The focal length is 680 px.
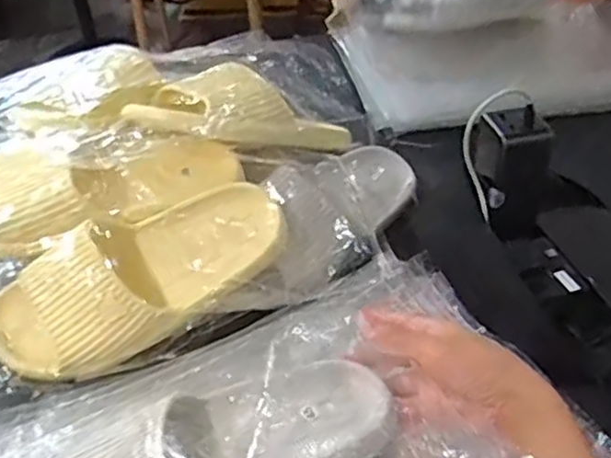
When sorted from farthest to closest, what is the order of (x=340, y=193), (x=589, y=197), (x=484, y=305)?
1. (x=589, y=197)
2. (x=340, y=193)
3. (x=484, y=305)

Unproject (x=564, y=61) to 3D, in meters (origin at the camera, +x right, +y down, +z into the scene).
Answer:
(0.359, -0.231, 0.962)

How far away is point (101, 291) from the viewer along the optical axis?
525 mm

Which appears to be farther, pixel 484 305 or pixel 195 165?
pixel 195 165

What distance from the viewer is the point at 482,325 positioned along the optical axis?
559 millimetres

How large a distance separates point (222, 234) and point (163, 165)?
0.375 ft

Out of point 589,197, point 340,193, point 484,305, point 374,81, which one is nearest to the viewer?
point 484,305

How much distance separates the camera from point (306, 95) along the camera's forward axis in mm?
747

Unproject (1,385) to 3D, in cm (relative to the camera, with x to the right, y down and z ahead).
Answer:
(-23.8, 12.3, 52.9)

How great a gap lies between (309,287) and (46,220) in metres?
0.224

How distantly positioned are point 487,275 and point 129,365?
12.13 inches

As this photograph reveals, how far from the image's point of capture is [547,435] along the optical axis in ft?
1.315

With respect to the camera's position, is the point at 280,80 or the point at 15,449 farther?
the point at 280,80

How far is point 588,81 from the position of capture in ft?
3.140

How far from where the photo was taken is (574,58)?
0.955 metres

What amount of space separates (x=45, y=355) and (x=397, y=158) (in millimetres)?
402

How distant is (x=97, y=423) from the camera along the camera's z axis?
0.491 meters

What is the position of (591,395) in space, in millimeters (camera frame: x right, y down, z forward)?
(221, 129, 520)

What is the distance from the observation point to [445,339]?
1.461 ft

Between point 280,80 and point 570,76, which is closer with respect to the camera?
point 280,80

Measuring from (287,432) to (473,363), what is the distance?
0.442 ft

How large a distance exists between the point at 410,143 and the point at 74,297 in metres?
0.466

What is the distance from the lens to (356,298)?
553 mm
